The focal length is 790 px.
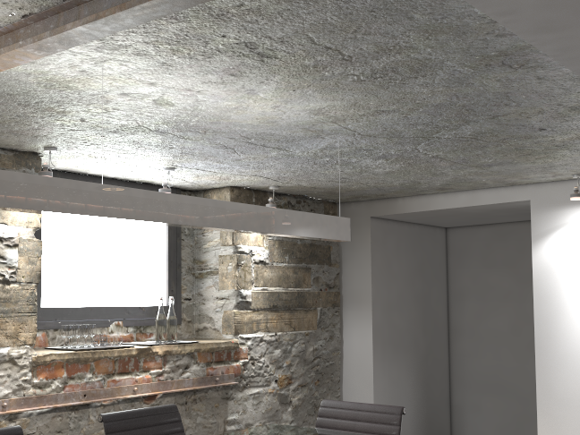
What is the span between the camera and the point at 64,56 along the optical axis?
2597mm

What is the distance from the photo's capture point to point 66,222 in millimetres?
4849

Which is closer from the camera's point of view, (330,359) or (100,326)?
(100,326)

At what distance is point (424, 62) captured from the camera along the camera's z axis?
2768 millimetres

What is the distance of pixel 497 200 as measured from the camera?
5851 mm

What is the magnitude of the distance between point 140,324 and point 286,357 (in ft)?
4.04

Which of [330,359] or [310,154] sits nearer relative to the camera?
[310,154]

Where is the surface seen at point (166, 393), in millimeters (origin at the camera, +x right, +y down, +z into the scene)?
(-765, 1094, 4863)

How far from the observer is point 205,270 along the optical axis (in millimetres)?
5674

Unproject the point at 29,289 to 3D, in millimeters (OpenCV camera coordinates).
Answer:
(-1386, 383, 4141)

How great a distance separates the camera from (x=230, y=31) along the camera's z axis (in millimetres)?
2401

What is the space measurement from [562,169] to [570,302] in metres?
0.96

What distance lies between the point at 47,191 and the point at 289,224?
1274mm

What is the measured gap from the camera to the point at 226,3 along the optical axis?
85.5 inches

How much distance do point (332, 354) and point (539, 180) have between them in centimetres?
208

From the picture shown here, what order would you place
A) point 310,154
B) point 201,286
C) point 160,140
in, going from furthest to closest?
point 201,286 → point 310,154 → point 160,140

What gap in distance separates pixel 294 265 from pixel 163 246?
3.59 ft

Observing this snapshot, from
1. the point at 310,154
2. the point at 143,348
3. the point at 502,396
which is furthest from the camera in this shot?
the point at 502,396

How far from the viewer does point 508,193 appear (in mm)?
5804

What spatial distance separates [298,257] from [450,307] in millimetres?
2034

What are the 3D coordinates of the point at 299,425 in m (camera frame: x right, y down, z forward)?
(0.07, 1.57, 5.94)

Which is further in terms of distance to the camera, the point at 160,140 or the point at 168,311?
the point at 168,311

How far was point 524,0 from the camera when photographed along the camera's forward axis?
1.85m
